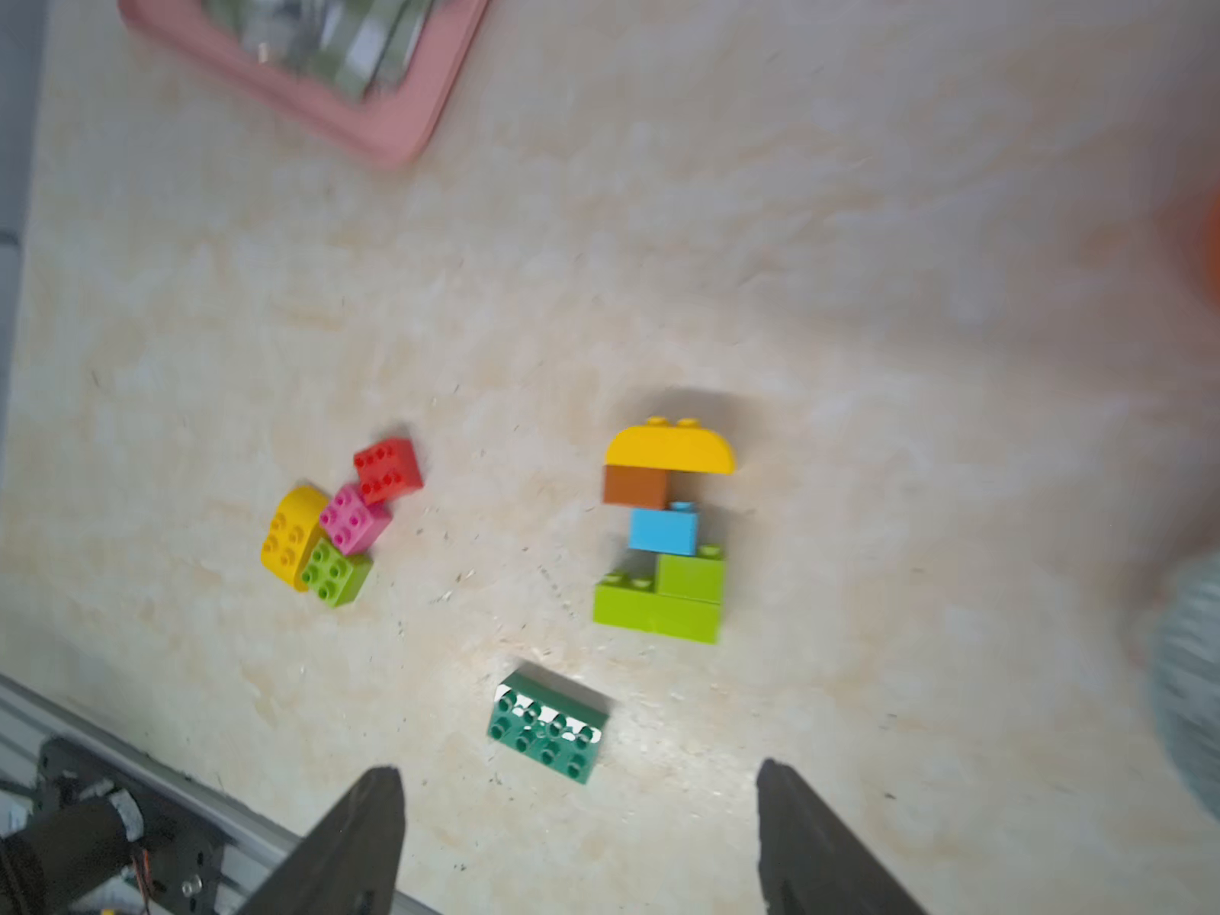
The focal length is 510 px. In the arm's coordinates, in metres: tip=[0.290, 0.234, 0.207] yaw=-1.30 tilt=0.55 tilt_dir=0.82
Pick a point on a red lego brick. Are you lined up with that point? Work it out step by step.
Red lego brick: pixel (386, 465)
Where the gripper would land: (689, 597)
Gap right in the picture ≈ -0.189 m
Gap up in the picture ≈ 0.062 m
Picture right, in the arm's axes = (cos(yaw), sin(yaw)) = (cos(-1.30), sin(-1.30)) = (0.267, -0.964)
Picture up, in the arm's axes = (-sin(yaw), cos(yaw)) = (0.964, 0.267)
Move = gap right × picture right + gap up × picture up = -0.189 × (0.267, -0.964) + 0.062 × (0.964, 0.267) = (0.009, 0.199) m
New position = tip + move = (0.290, 0.234) + (0.009, 0.199) = (0.299, 0.433) m
Length of the move = √(0.009² + 0.199²) = 0.199 m
Lined up (within 0.02 m)? 0.199 ≥ 0.02, so no
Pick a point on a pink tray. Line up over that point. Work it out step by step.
Pink tray: pixel (386, 128)
Where the gripper would land: (689, 597)
Gap right in the picture ≈ -0.196 m
Gap up in the picture ≈ 0.265 m
Picture right, in the arm's axes = (cos(yaw), sin(yaw)) = (cos(-1.30), sin(-1.30)) = (0.267, -0.964)
Picture up, in the arm's axes = (-sin(yaw), cos(yaw)) = (0.964, 0.267)
Move = gap right × picture right + gap up × picture up = -0.196 × (0.267, -0.964) + 0.265 × (0.964, 0.267) = (0.203, 0.260) m
New position = tip + move = (0.290, 0.234) + (0.203, 0.260) = (0.493, 0.494) m
Length of the move = √(0.203² + 0.260²) = 0.330 m
Already lined up (within 0.02 m)? 0.330 ≥ 0.02, so no
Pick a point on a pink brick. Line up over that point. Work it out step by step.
Pink brick: pixel (355, 522)
Where the gripper would land: (689, 597)
Gap right in the picture ≈ -0.212 m
Gap up in the picture ≈ 0.028 m
Picture right, in the arm's axes = (cos(yaw), sin(yaw)) = (cos(-1.30), sin(-1.30)) = (0.267, -0.964)
Picture up, in the arm's axes = (-sin(yaw), cos(yaw)) = (0.964, 0.267)
Move = gap right × picture right + gap up × picture up = -0.212 × (0.267, -0.964) + 0.028 × (0.964, 0.267) = (-0.030, 0.212) m
New position = tip + move = (0.290, 0.234) + (-0.030, 0.212) = (0.260, 0.446) m
Length of the move = √((-0.030)² + 0.212²) = 0.214 m
Already lined up (within 0.02 m)? 0.214 ≥ 0.02, so no
